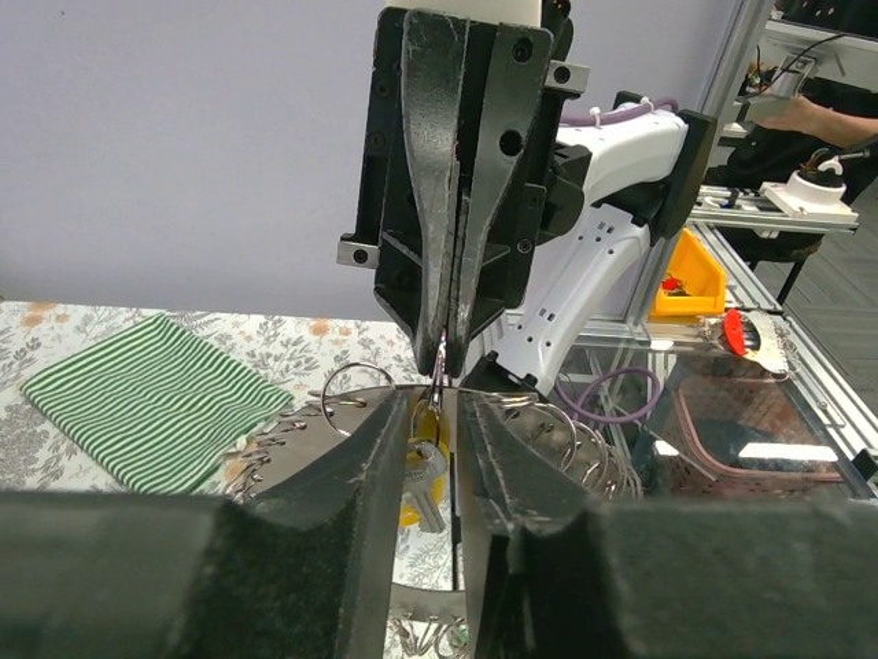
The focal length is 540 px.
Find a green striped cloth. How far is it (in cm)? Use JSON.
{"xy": [154, 401], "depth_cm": 64.4}
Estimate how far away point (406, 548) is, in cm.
53.4
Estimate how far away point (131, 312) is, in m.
0.787
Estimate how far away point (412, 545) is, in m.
0.538
